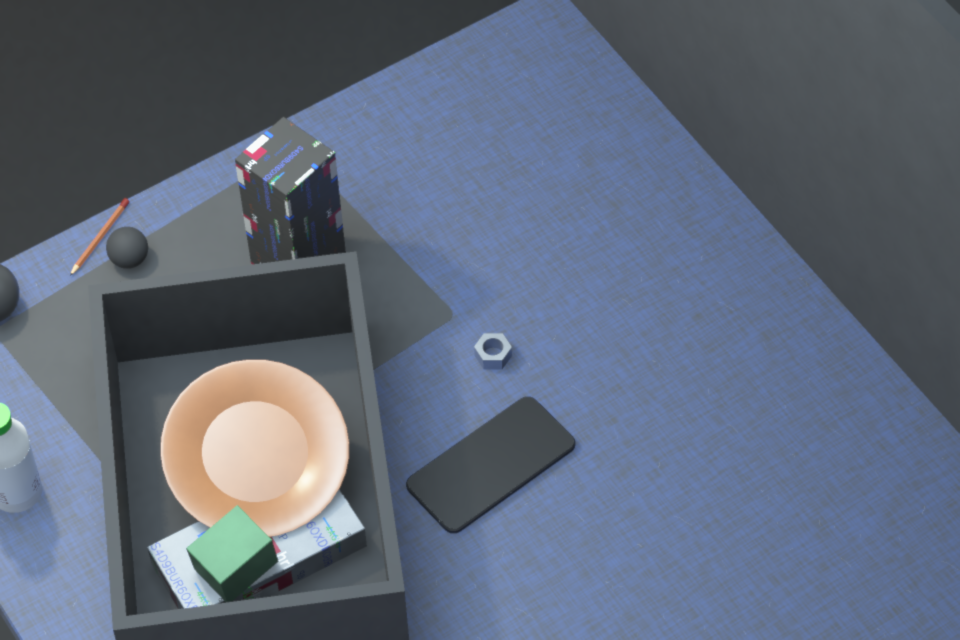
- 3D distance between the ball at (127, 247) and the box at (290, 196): 0.23 m
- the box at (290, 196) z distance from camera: 2.64 m
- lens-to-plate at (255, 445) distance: 2.63 m
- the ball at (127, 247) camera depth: 2.79 m
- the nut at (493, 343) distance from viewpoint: 2.75 m
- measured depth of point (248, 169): 2.66 m
